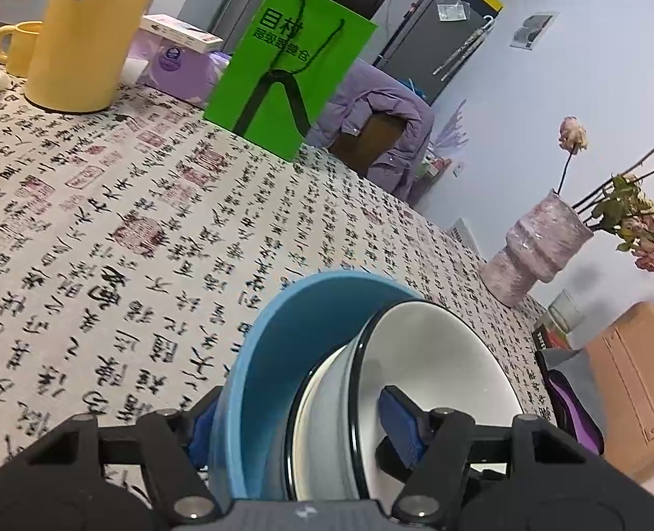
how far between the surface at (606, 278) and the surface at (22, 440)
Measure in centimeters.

Close to 118.3 centimeters.

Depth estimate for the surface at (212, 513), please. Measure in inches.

About 2.1 inches.

